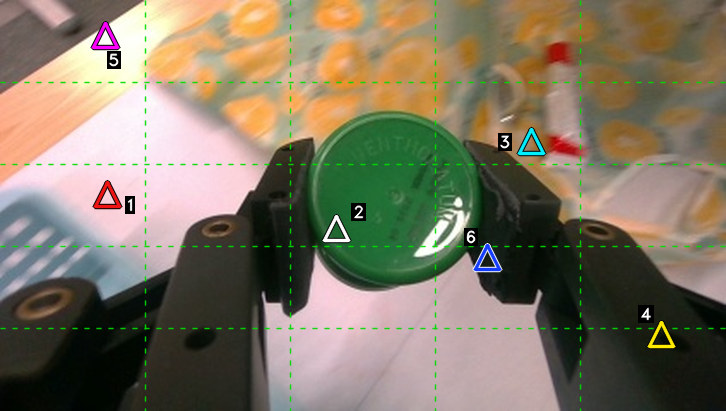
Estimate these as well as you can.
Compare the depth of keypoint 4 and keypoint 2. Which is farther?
The farther one is keypoint 2.

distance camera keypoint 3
I'd say 30.6 cm.

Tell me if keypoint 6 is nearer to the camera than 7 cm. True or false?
False.

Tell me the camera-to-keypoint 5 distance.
Close to 35.9 cm.

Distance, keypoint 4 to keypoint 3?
The distance is about 28.5 cm.

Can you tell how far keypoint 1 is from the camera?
27.6 cm, roughly.

